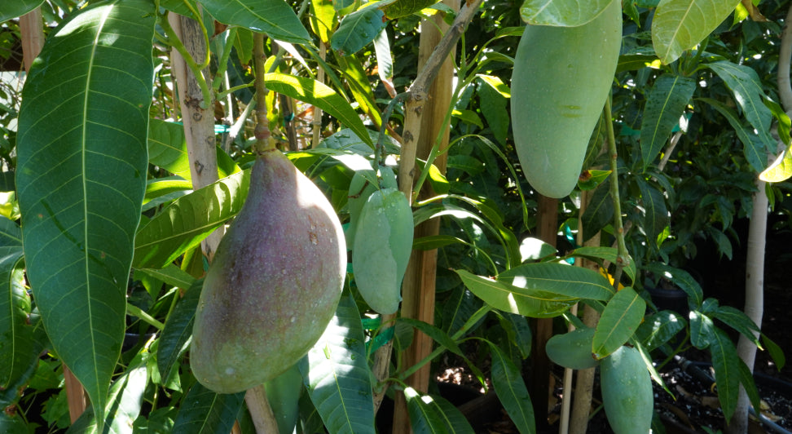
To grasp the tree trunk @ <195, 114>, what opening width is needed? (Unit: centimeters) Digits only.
2.0
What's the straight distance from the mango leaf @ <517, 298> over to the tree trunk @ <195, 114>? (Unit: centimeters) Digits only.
30.7
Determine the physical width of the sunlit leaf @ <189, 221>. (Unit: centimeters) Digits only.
3.2
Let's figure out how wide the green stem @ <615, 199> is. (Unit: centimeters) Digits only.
0.6
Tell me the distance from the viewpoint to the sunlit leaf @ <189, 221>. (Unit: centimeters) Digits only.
51.4
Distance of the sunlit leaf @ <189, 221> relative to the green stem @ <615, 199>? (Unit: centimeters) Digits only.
34.9
